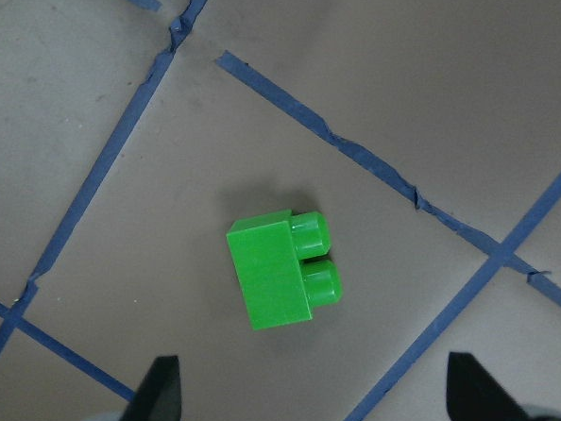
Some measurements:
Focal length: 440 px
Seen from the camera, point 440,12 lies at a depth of 0.246 meters.
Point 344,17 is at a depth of 0.251 meters.
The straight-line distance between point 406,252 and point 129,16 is 0.223 meters.
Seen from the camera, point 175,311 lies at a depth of 0.305 meters.
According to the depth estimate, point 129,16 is 0.263 meters from the camera.
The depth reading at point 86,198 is 0.292 meters.
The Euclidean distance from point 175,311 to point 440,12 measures 0.250 meters.
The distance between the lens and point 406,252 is 0.279 meters.
